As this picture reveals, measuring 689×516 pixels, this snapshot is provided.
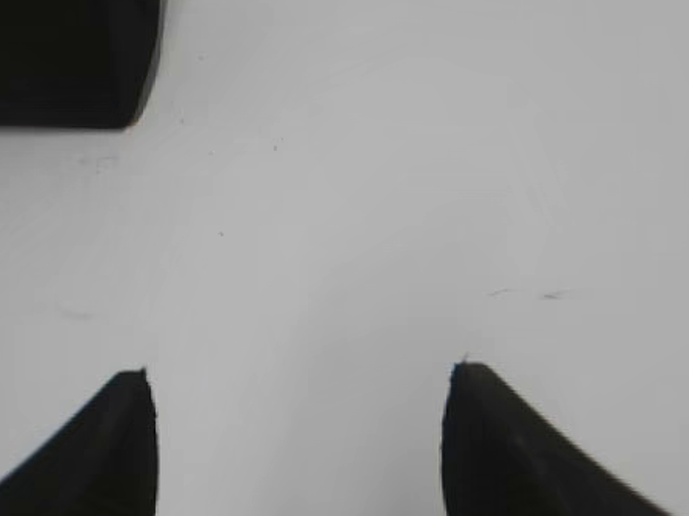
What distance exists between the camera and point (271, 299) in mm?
389

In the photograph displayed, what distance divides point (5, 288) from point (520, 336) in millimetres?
260

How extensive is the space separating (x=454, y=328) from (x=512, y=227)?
7.4cm

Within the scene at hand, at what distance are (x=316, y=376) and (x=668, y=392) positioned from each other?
17.3 centimetres

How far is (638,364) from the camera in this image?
1.279 feet

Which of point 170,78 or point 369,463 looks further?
point 170,78

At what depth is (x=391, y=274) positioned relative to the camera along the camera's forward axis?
404 mm

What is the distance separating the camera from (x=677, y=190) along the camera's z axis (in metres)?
0.45

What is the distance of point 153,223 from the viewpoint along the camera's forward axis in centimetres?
40.6

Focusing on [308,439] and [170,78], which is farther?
[170,78]

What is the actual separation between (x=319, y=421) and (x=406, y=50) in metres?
0.26

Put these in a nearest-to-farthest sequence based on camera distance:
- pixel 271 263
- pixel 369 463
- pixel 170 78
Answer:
pixel 369 463 < pixel 271 263 < pixel 170 78

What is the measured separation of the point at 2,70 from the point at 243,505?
0.26m

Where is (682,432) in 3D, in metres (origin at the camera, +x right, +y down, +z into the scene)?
(0.161, 0.084, 0.373)

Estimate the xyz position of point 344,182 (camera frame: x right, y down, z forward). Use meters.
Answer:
(0.000, -0.043, 0.433)

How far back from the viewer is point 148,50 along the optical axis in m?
0.45

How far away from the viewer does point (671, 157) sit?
465 millimetres

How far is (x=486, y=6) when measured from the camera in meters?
0.52

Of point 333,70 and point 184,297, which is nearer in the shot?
point 184,297

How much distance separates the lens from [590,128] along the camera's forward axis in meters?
0.47

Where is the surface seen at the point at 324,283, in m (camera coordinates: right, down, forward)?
(-0.011, 0.013, 0.397)

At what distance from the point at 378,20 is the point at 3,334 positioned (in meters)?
0.30

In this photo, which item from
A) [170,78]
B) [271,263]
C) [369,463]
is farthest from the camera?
[170,78]
